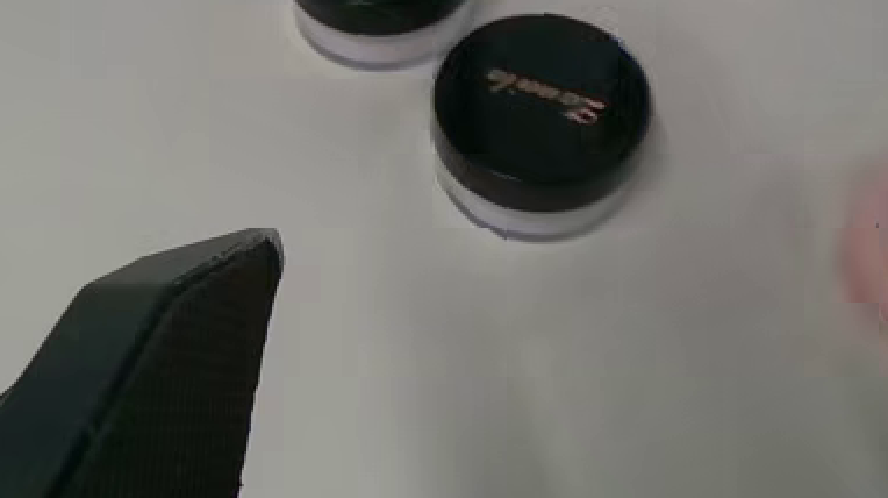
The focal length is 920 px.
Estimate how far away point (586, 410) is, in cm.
21.4
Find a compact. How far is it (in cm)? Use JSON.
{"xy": [540, 96], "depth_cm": 22.5}
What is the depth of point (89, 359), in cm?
6.6
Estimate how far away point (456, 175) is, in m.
0.23
